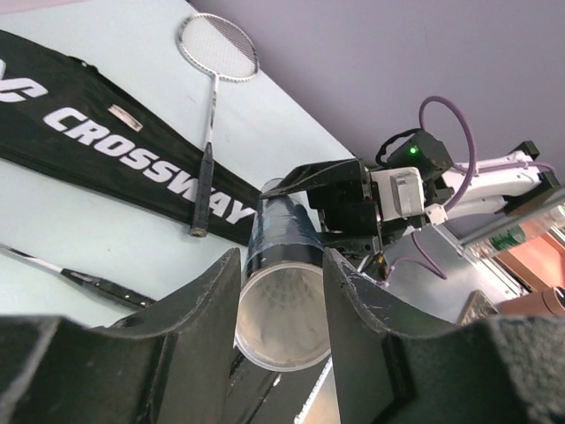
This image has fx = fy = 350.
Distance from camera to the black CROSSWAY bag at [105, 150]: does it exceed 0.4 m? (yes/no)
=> Yes.
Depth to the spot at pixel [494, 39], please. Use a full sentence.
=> Along the camera's viewing axis, the spot at pixel [494, 39] is 0.644 m out.
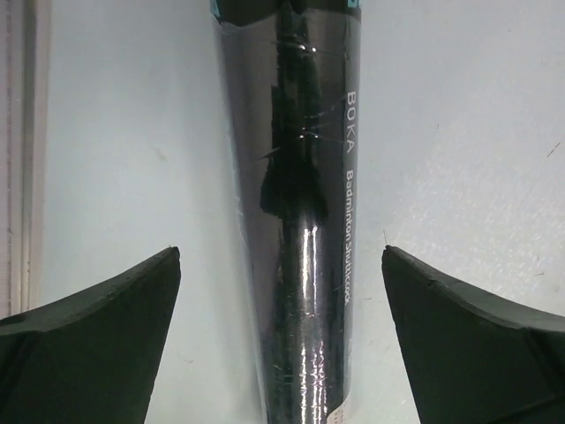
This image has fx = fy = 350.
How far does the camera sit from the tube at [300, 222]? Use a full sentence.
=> Relative to the camera, the tube at [300, 222] sits at a depth of 0.156 m.
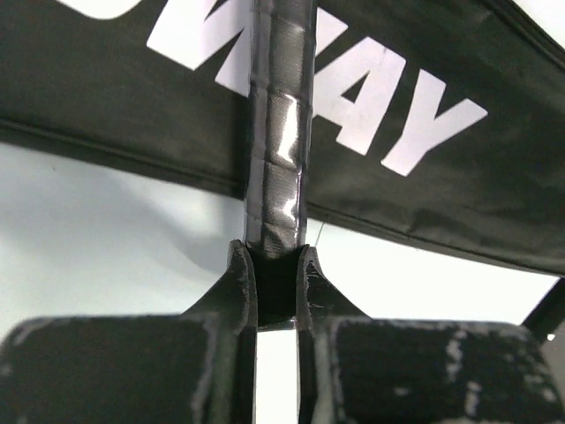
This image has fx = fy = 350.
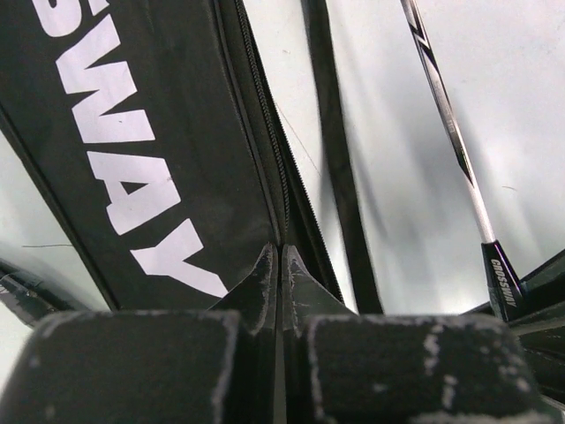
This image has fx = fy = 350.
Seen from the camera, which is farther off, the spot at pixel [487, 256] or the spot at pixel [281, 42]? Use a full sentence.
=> As for the spot at pixel [487, 256] and the spot at pixel [281, 42], the farther away is the spot at pixel [281, 42].
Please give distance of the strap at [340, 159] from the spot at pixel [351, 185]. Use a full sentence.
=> The distance of the strap at [340, 159] from the spot at pixel [351, 185] is about 0.022 m.
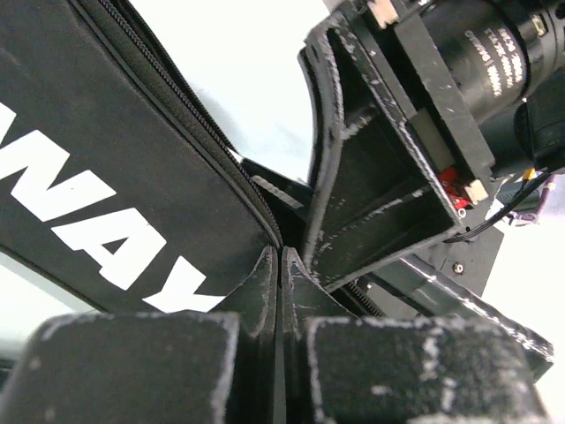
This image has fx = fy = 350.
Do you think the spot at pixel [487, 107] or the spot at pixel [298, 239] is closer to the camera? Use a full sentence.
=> Checking the spot at pixel [487, 107] against the spot at pixel [298, 239], the one with less depth is the spot at pixel [487, 107].
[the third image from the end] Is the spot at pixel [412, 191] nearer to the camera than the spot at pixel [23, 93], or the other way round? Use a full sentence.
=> When the spot at pixel [23, 93] and the spot at pixel [412, 191] are compared by distance to the camera, the closer is the spot at pixel [23, 93].
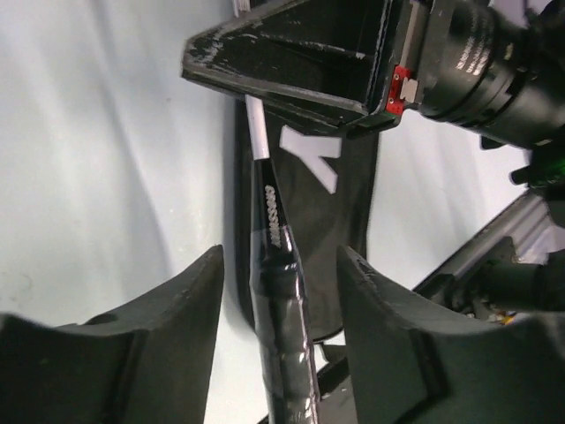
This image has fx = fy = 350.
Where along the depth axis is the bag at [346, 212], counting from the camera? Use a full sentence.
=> From where the picture was taken, the bag at [346, 212] is about 0.280 m away.
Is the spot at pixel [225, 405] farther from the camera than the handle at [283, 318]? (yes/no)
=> Yes.
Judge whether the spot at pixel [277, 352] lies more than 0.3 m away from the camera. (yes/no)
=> No.
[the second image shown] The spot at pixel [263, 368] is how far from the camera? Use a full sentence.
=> From where the picture was taken, the spot at pixel [263, 368] is about 0.207 m away.
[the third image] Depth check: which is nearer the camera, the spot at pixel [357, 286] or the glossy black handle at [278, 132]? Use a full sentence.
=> Between the spot at pixel [357, 286] and the glossy black handle at [278, 132], the one more in the foreground is the glossy black handle at [278, 132].
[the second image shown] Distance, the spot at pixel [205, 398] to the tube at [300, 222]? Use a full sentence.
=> The distance from the spot at pixel [205, 398] to the tube at [300, 222] is 0.243 m.
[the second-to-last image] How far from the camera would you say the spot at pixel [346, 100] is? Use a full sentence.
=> The spot at pixel [346, 100] is at a depth of 0.133 m.
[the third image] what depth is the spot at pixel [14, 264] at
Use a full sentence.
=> Looking through the camera, the spot at pixel [14, 264] is about 0.143 m away.
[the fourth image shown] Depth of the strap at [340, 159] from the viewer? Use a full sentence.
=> The distance between the lens and the strap at [340, 159] is 0.259 m.
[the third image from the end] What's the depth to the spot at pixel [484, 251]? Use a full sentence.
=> The estimated depth of the spot at pixel [484, 251] from the camera is 0.195 m.
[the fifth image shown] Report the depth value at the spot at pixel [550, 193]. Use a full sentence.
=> The camera depth at the spot at pixel [550, 193] is 0.411 m.
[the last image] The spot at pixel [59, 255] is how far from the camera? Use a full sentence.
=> The spot at pixel [59, 255] lies at roughly 0.185 m from the camera.
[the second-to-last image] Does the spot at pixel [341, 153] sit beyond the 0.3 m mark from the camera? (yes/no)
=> No.
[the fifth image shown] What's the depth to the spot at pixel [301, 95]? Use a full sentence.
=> The spot at pixel [301, 95] has a depth from the camera of 0.318 m.
